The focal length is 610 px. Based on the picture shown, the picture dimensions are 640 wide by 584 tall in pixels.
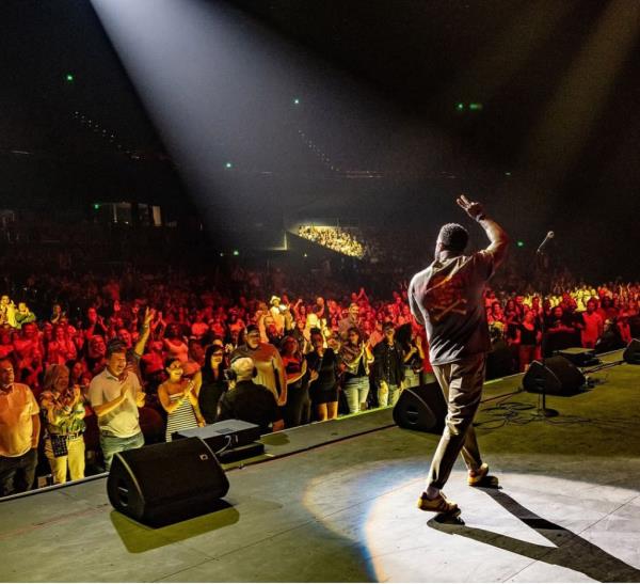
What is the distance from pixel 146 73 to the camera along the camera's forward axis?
12164 millimetres

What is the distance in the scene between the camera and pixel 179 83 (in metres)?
12.9

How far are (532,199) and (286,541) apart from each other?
17671mm

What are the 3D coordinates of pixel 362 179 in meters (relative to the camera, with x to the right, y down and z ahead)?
(1.47, -3.91, 21.28)

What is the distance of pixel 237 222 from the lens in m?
19.7

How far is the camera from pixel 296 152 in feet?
71.2

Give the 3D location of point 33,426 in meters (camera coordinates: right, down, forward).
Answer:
(-1.92, 0.90, 4.09)

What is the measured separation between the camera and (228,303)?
29.2 ft

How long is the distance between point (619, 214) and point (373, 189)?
7.73m

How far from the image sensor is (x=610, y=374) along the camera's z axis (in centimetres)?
624

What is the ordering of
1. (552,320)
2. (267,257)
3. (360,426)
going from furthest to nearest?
(267,257)
(552,320)
(360,426)

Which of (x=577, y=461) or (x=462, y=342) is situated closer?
(x=462, y=342)

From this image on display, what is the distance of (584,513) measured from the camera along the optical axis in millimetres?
2699

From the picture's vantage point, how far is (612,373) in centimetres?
630

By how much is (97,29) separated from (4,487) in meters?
8.98

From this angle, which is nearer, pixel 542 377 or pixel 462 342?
pixel 462 342

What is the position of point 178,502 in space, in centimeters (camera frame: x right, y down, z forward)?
(-65, 97, 282)

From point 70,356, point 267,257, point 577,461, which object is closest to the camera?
point 577,461

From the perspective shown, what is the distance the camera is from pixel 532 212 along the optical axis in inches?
726

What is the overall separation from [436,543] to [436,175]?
1785 cm

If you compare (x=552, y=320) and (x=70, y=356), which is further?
(x=552, y=320)

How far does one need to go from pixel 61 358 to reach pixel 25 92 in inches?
404

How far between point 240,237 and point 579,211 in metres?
10.1
